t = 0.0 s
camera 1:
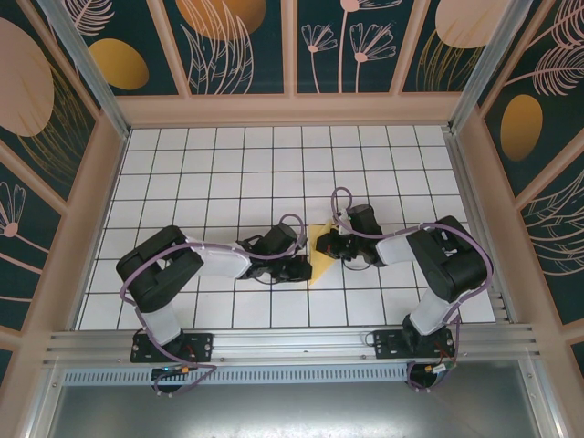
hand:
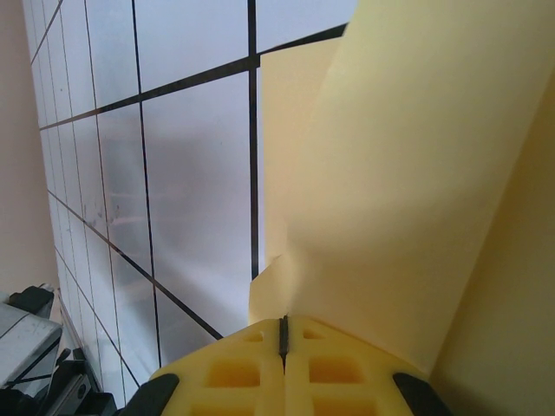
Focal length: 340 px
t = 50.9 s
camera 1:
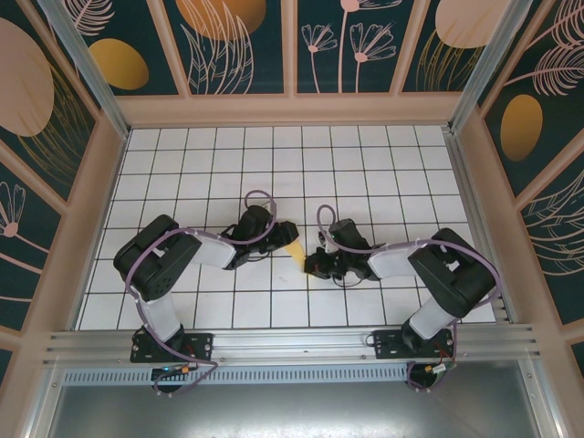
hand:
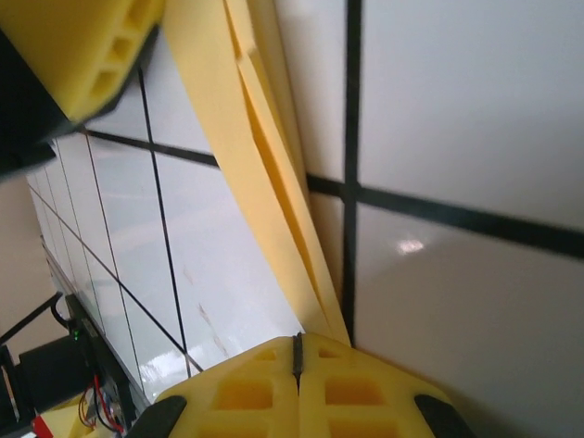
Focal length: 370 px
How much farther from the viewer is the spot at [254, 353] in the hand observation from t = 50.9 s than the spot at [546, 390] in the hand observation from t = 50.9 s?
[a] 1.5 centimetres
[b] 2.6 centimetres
b
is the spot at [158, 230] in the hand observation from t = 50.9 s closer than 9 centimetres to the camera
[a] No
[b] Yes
a
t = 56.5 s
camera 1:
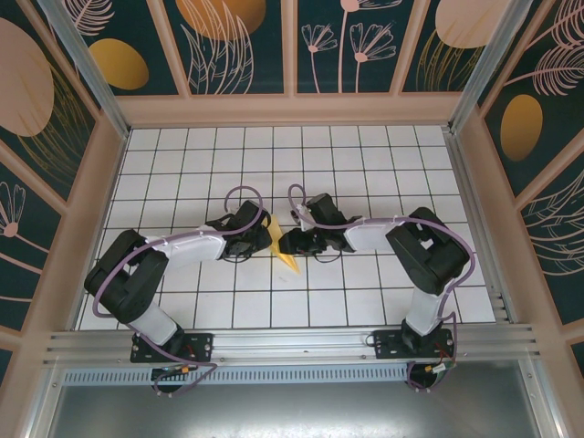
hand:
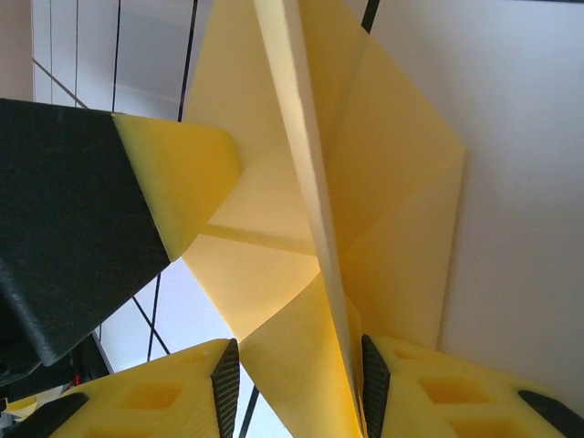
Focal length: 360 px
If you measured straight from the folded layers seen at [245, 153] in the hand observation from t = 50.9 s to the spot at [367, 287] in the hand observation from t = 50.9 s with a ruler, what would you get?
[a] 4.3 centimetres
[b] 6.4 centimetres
a
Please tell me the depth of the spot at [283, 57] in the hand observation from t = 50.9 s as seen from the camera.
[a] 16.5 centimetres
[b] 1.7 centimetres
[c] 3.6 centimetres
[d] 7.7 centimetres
d
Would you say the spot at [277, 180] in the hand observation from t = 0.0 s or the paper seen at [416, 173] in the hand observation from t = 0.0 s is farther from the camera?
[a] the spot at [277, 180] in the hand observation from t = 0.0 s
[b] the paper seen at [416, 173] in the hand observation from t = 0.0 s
a
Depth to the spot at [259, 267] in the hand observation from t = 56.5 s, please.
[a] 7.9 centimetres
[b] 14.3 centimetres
b
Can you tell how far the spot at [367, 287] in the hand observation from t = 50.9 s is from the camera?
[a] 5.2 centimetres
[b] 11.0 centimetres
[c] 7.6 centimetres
c
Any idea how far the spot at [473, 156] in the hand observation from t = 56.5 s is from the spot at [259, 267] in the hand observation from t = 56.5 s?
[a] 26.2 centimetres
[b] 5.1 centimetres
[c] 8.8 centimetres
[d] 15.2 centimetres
c
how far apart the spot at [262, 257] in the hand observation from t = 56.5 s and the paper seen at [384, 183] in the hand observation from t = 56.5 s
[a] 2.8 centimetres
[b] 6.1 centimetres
b
